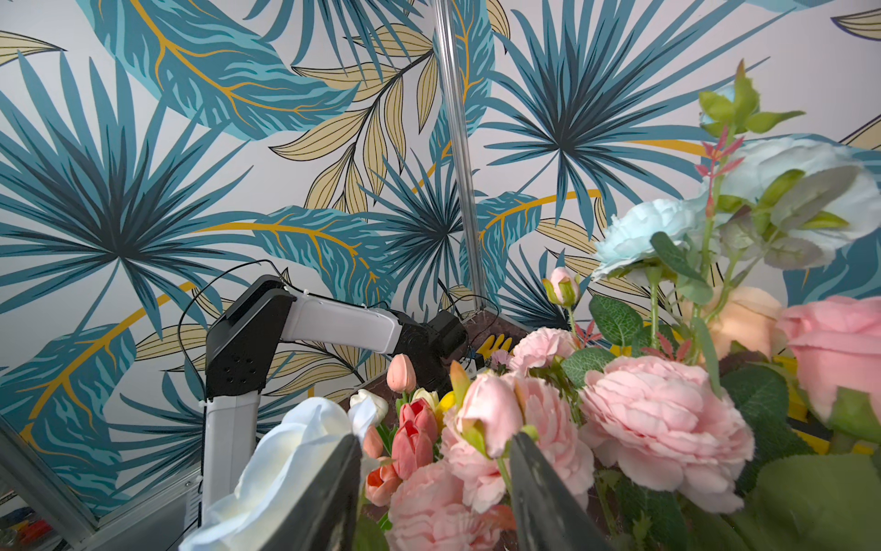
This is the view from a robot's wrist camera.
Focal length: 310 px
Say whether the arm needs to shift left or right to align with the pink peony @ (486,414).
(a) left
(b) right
b
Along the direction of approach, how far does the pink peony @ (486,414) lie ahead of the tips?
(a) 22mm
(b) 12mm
a
